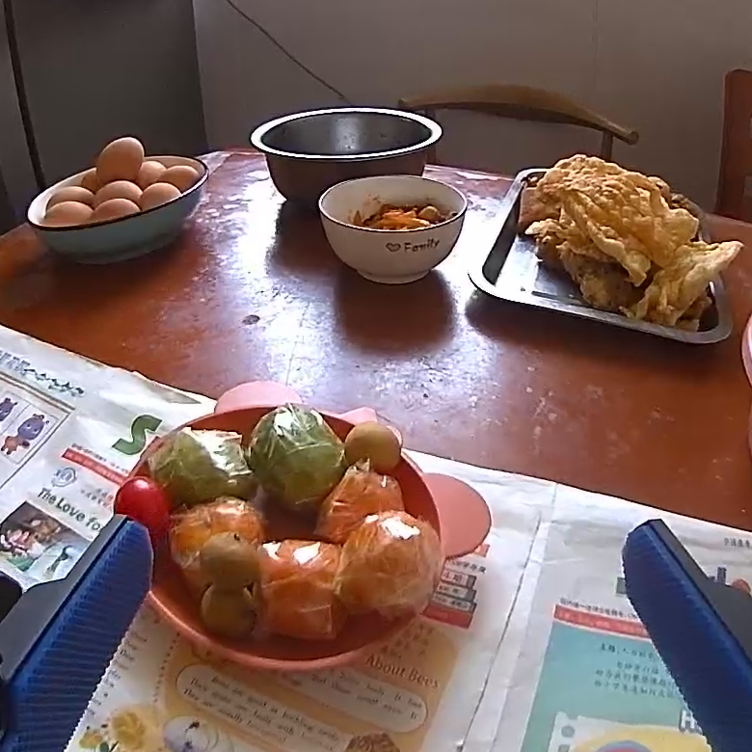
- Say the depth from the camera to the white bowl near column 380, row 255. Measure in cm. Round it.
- 42 cm
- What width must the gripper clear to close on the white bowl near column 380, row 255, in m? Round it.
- 0.10 m
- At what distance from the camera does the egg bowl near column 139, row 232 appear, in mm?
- 478 mm
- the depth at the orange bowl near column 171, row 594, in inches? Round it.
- 9 in
